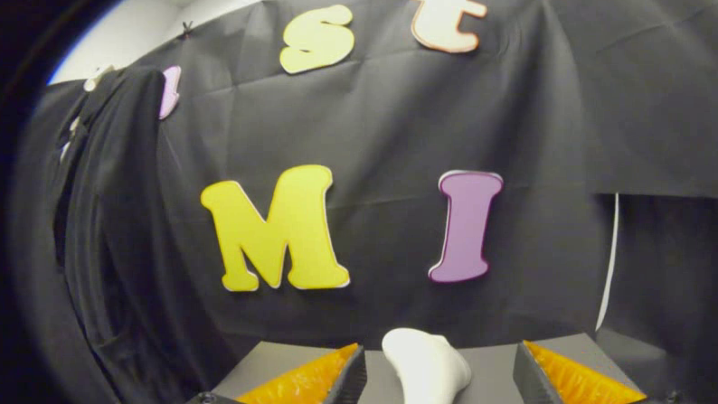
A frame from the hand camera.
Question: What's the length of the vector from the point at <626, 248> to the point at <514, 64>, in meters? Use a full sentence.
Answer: Measured in 3D, the distance from the point at <626, 248> to the point at <514, 64> is 0.578 meters.

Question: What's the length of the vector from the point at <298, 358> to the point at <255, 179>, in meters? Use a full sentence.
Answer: Measured in 3D, the distance from the point at <298, 358> to the point at <255, 179> is 0.479 meters.

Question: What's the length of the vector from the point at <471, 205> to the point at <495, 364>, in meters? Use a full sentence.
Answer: Measured in 3D, the distance from the point at <471, 205> to the point at <495, 364> is 0.420 meters.

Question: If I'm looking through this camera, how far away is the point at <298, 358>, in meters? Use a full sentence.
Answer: Looking through the camera, the point at <298, 358> is about 0.364 meters away.

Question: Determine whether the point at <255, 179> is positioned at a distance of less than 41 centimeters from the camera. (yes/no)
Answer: No.

